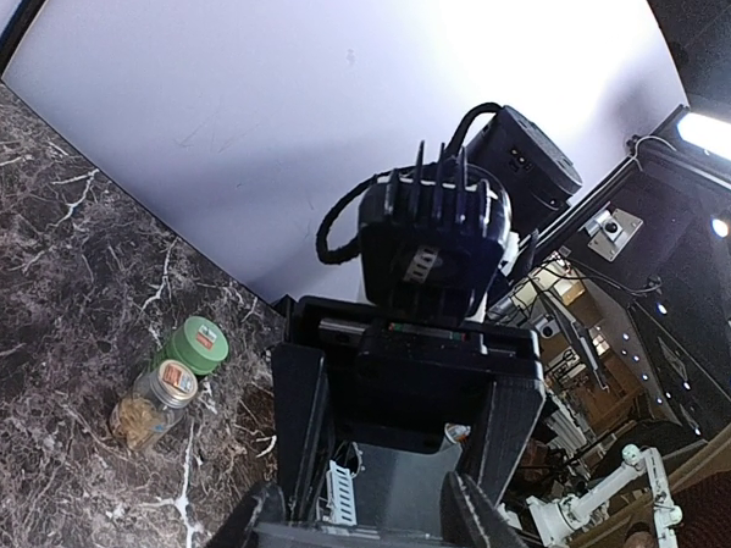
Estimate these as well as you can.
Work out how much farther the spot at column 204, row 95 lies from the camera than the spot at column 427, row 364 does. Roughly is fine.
The spot at column 204, row 95 is 18 inches farther back.
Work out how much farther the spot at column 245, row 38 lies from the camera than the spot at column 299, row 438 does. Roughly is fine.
The spot at column 245, row 38 is 17 inches farther back.
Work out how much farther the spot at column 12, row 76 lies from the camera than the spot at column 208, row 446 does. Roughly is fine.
The spot at column 12, row 76 is 4 inches farther back.
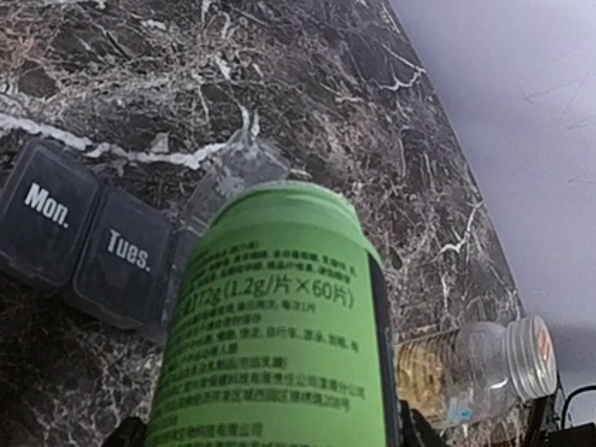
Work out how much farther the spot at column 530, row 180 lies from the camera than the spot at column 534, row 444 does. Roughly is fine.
The spot at column 530, row 180 is 7 inches farther back.
